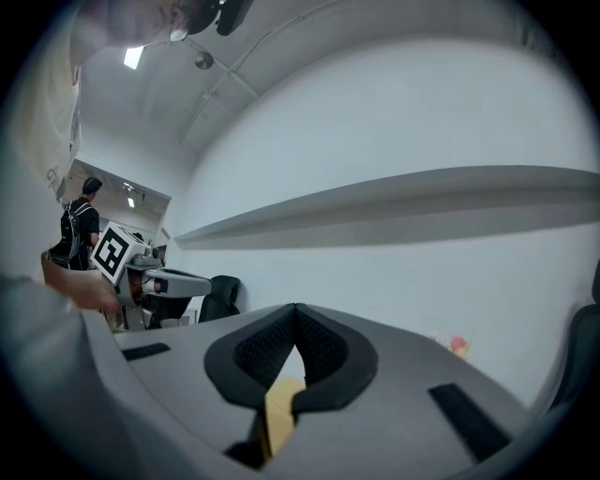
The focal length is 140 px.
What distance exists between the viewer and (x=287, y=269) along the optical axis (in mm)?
646

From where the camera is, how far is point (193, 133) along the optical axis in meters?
1.65

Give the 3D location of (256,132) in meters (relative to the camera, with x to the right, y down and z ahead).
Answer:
(-0.311, -0.768, 0.886)

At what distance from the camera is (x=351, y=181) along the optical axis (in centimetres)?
39.3

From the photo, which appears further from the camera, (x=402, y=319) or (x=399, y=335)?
(x=402, y=319)

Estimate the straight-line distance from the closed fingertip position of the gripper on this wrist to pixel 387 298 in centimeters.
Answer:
44.6

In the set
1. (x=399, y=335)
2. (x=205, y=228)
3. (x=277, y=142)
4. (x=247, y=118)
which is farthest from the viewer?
(x=247, y=118)

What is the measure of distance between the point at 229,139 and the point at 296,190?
4.476 ft

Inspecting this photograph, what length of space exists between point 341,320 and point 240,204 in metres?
0.74

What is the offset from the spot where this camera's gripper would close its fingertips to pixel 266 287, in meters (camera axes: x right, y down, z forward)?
(-0.156, 0.209, 0.587)

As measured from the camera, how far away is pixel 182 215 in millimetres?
1624

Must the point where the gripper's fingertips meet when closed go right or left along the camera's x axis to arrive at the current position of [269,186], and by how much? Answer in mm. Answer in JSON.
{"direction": "left", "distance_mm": 123}

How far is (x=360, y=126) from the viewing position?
42.0 cm

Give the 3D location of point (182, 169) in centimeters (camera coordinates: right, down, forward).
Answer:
(-198.9, -115.4, 188.6)

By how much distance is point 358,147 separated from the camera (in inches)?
15.96

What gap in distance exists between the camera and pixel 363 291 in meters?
0.45

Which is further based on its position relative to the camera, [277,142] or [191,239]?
[191,239]

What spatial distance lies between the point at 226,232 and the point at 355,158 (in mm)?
1011

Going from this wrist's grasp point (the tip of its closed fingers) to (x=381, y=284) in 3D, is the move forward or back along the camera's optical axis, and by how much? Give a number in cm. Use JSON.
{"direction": "forward", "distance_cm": 31.5}

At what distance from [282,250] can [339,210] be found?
328 mm

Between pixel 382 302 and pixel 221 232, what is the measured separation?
117.4cm

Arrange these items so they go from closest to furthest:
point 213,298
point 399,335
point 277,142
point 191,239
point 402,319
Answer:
1. point 399,335
2. point 402,319
3. point 277,142
4. point 213,298
5. point 191,239

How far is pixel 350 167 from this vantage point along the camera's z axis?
0.41 meters

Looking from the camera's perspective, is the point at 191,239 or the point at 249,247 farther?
the point at 191,239

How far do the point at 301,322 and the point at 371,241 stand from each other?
1.501 ft

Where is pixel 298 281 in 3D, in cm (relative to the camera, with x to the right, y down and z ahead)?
(0.0, 19.7, 59.9)

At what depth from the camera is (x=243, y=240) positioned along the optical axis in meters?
0.89
